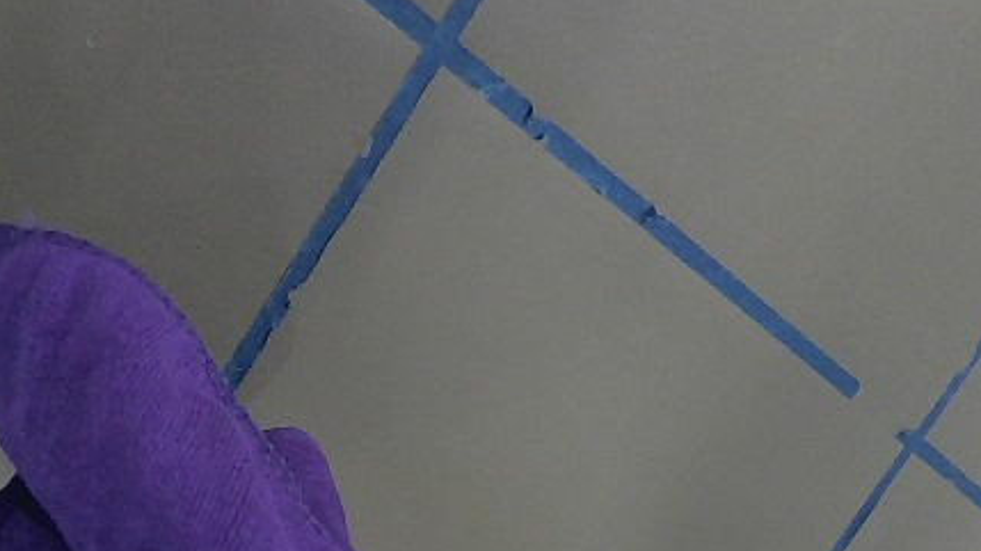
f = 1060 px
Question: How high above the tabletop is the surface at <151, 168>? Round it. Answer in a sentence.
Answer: It's 0.00 meters up.

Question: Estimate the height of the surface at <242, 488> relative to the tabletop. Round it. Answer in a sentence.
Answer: Its height is 0.17 meters.

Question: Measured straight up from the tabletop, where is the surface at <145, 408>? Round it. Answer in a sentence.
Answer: Its height is 0.16 meters.

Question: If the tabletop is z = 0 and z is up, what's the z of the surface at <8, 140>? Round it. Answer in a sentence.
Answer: It's 0.00 meters up.

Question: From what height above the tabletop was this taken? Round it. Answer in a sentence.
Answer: The camera is at 0.35 meters.

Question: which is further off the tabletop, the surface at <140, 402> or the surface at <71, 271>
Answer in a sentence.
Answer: It's the surface at <140, 402>.

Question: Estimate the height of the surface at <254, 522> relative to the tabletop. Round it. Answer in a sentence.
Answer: It's 0.18 meters up.

